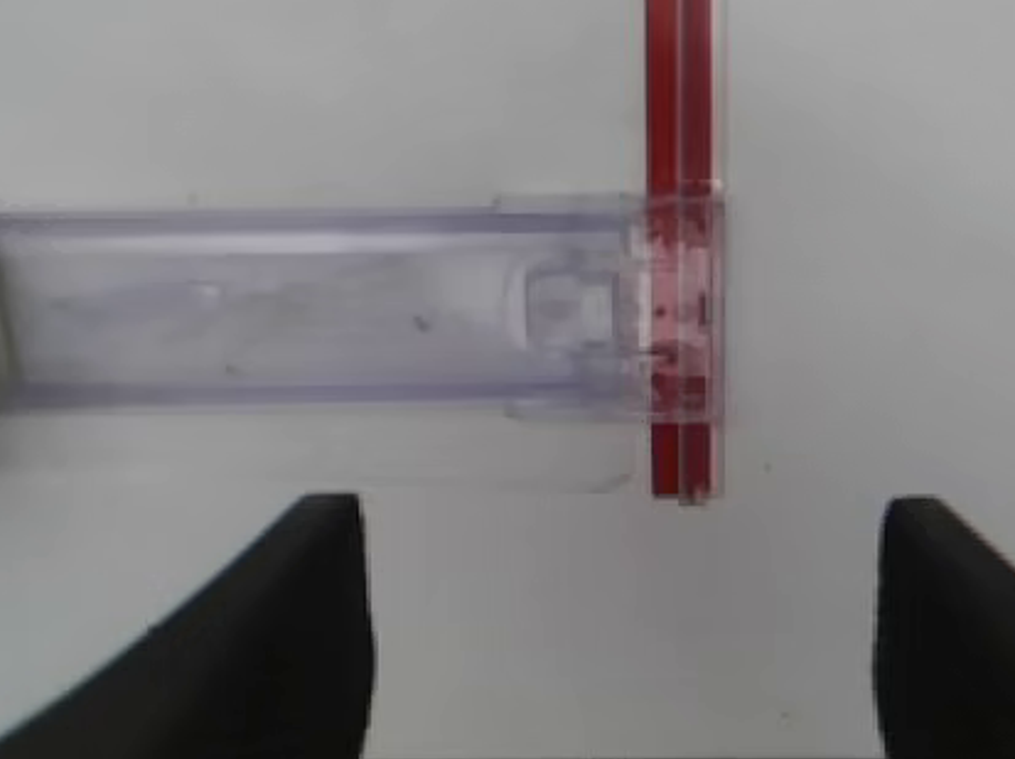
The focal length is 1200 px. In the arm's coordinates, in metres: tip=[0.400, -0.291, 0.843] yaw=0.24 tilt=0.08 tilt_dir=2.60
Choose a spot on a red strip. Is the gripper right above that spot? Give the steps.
Red strip: at (677, 175)
Where the gripper would land: (648, 305)
Gap right in the image ≈ 0.004 m
Gap up in the image ≈ 0.022 m
Image right, in the arm's axes = (cos(yaw), sin(yaw)) = (cos(0.24), sin(0.24)) = (0.971, 0.238)
Image up, in the arm's axes = (-sin(yaw), cos(yaw)) = (-0.238, 0.971)
Move = gap right · image right + gap up · image up = 0.004 · (0.971, 0.238) + 0.022 · (-0.238, 0.971) = (-0.001, 0.022) m
Target = tip + move = (0.400, -0.291) + (-0.001, 0.022) = (0.399, -0.269) m
Distance to move = √((-0.001)² + 0.022²) = 0.022 m
Lined up (within 0.02 m)? 0.022 ≥ 0.02, so no
